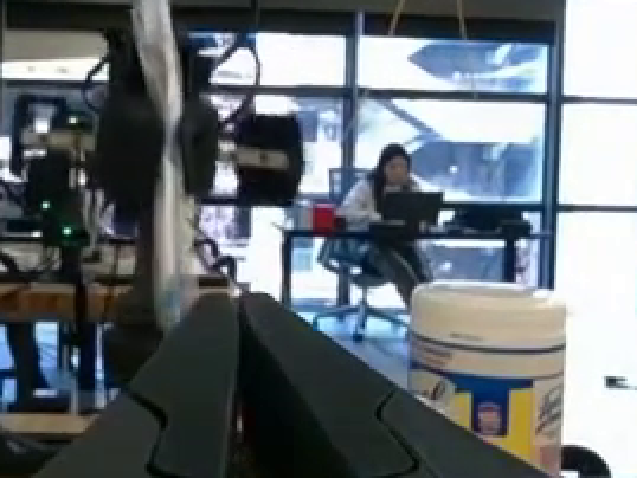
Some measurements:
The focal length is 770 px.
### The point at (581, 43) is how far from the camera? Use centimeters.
Roughly 485.6 centimeters.

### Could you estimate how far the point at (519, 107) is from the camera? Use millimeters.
Roughly 4818 millimeters.

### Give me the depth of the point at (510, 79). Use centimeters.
Roughly 479.7 centimeters.

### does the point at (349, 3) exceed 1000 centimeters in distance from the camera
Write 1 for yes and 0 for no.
0

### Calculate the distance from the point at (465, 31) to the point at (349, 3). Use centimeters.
Roughly 70.7 centimeters.

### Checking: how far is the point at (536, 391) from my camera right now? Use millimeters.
Roughly 549 millimeters.

